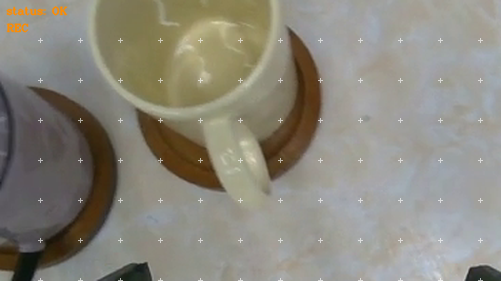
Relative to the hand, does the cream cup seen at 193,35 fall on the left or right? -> It's left for the cream cup seen at 193,35.
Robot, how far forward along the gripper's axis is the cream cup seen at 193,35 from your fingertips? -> The cream cup seen at 193,35: 18.2 centimeters.
